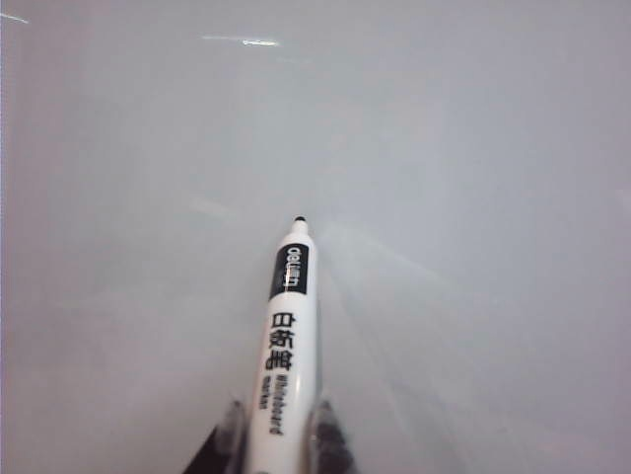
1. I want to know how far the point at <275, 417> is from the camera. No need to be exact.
Roughly 3 inches
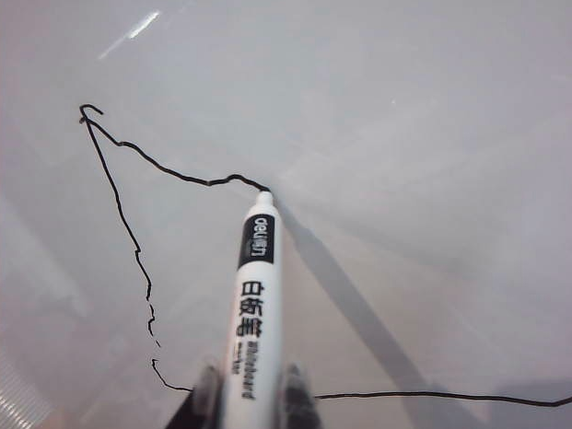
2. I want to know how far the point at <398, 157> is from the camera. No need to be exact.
Roughly 6 inches
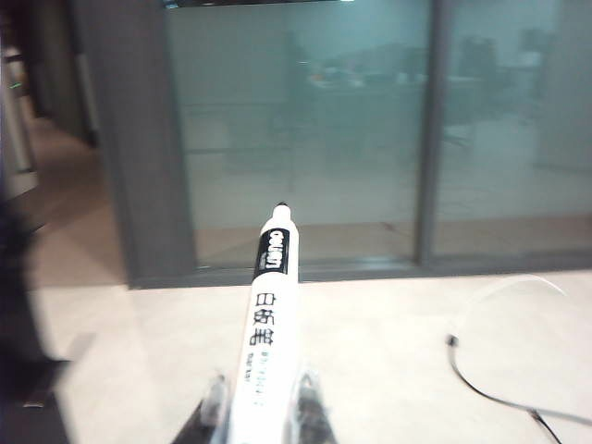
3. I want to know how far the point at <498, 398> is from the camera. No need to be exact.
Roughly 53 inches
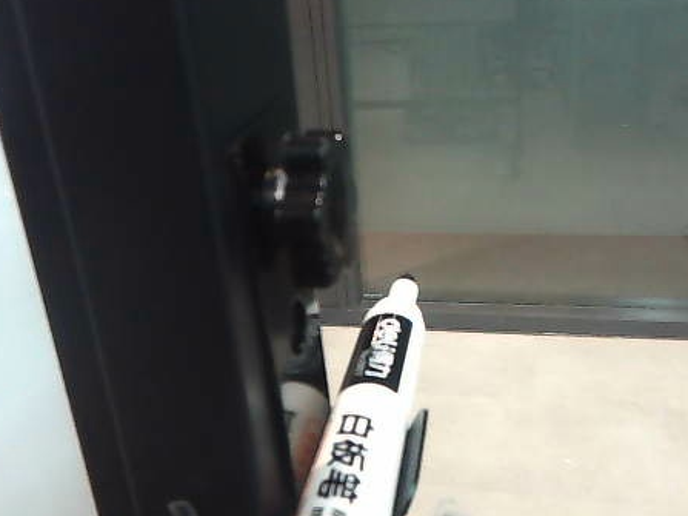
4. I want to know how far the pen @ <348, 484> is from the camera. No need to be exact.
Roughly 5 inches
